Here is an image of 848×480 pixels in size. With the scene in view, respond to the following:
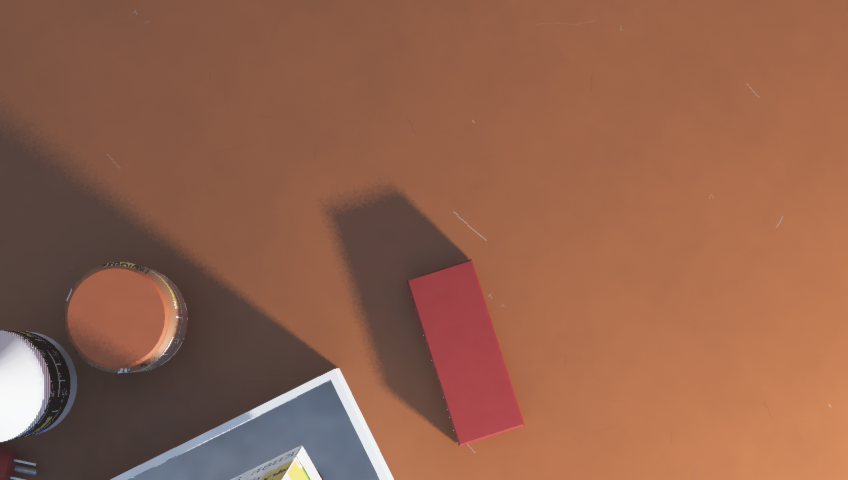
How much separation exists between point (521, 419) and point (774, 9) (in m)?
0.354

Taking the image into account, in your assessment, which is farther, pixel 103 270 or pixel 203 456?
pixel 203 456

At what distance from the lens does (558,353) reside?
2088mm

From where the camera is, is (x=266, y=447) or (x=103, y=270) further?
(x=266, y=447)

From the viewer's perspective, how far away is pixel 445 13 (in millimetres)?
2098

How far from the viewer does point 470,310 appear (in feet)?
6.752

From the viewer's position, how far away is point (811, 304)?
6.857ft

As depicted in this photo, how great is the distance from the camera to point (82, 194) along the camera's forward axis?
6.865ft

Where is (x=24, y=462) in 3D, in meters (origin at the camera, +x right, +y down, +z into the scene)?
(-0.287, 0.160, 2.057)

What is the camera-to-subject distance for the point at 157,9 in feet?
6.883

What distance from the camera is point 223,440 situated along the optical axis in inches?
81.98

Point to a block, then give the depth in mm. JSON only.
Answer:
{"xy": [465, 352], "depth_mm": 2057}

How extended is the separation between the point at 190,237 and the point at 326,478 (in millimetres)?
202

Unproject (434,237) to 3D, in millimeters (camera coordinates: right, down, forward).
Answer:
(8, -2, 2091)

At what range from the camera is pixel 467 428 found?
2.055 metres

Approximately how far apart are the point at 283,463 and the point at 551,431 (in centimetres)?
24.6

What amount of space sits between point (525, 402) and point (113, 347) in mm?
319
